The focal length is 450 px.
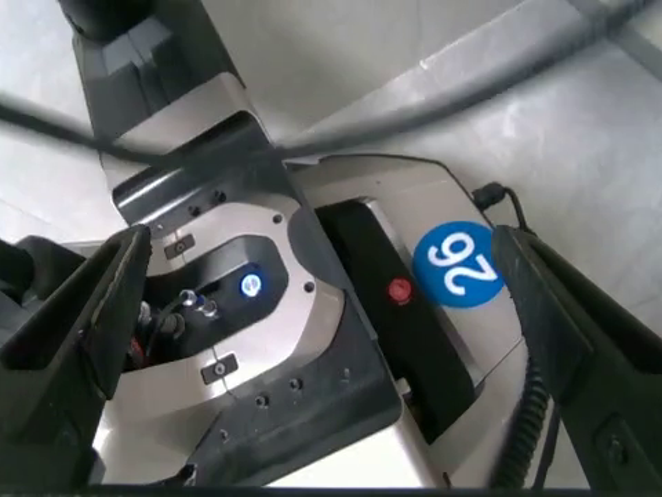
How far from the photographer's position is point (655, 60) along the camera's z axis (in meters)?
0.680

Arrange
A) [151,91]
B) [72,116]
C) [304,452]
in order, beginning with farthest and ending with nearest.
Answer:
[72,116] > [151,91] > [304,452]

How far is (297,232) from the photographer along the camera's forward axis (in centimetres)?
30.7

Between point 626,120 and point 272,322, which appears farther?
point 626,120

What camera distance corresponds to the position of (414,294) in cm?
47.9

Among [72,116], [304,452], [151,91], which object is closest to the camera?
[304,452]

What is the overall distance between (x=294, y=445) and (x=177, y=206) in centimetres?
19.1

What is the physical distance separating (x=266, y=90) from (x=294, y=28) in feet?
0.418

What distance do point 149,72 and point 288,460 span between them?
0.335m

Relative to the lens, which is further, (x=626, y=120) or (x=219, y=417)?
(x=626, y=120)

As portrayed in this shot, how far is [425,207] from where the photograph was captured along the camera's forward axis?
0.521 m

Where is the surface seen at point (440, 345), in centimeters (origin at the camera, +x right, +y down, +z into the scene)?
(10.8, 9.7, 46.1)

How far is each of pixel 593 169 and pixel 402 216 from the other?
42.8 centimetres

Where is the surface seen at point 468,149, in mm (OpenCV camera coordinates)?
(246, -179, 839)

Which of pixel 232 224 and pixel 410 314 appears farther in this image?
pixel 410 314

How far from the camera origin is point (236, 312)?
312mm

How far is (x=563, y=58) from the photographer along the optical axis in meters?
0.829

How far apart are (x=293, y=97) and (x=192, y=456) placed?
71.5 centimetres

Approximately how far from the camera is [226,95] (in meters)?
0.353

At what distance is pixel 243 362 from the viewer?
11.20 inches

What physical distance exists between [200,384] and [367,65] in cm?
74.8

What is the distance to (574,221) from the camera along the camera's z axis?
750 millimetres

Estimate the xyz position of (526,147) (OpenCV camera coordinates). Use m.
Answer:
(0.335, -0.175, 0.807)
